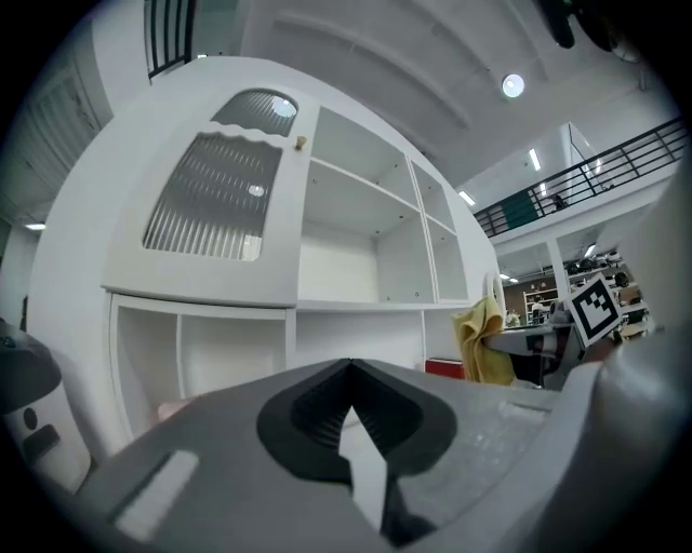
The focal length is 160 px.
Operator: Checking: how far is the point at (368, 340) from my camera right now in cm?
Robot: 59.5
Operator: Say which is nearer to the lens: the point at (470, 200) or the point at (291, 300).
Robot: point at (291, 300)
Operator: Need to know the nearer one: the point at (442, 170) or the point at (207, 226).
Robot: point at (207, 226)
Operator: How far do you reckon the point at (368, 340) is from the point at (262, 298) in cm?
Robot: 48.4
